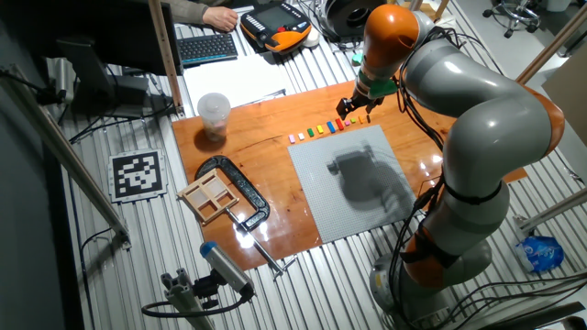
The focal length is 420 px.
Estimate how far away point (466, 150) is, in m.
0.712
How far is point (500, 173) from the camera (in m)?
0.728
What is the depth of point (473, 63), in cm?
81.9
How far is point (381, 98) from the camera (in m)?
1.269
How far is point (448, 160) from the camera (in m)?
0.761
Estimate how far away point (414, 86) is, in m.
0.878
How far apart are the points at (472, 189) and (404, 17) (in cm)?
42.8
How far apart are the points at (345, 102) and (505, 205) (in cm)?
55.6
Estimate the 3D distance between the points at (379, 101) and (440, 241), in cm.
54.5
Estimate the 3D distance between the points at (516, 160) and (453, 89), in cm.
19.0
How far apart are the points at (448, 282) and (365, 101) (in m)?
0.542
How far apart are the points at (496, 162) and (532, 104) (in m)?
0.120
